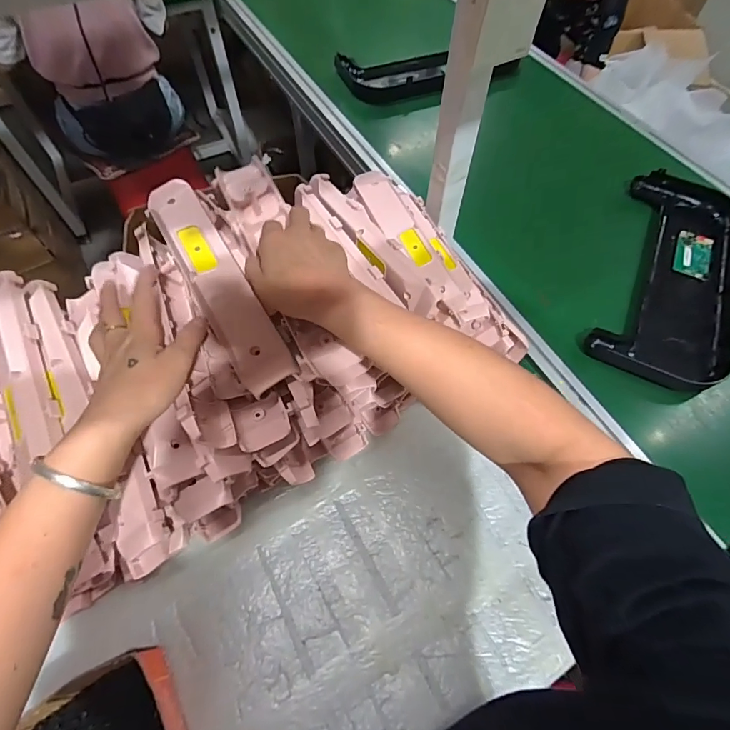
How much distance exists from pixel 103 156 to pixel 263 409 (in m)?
1.298

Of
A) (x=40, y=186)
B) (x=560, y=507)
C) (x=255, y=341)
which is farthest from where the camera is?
(x=40, y=186)

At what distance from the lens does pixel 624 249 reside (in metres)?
0.844

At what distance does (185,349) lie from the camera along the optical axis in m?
0.349

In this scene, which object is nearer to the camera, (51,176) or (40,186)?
(40,186)

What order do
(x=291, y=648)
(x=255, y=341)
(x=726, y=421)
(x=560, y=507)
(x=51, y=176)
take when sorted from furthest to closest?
(x=51, y=176)
(x=726, y=421)
(x=291, y=648)
(x=255, y=341)
(x=560, y=507)

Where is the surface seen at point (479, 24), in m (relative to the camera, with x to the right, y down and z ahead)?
(0.111, -0.329, 0.391)

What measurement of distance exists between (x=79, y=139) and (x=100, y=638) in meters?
1.349

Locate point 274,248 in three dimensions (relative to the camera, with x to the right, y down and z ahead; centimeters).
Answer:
(-7.6, -9.8, 35.4)

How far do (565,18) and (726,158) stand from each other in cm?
69.7

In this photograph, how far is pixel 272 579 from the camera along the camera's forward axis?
52.7 centimetres

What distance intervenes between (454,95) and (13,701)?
619mm

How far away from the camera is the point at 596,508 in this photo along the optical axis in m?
0.232

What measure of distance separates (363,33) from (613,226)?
4.851 feet

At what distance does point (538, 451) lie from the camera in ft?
0.907

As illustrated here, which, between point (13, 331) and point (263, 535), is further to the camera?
point (263, 535)

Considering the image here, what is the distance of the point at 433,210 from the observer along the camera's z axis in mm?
637

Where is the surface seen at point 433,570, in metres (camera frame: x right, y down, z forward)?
(0.086, 0.254, 0.535)

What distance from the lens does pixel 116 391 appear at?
30.8 centimetres

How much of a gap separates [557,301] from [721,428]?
0.340 m

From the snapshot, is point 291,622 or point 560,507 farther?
point 291,622

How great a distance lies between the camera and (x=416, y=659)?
492mm

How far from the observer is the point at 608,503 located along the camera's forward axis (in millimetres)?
229
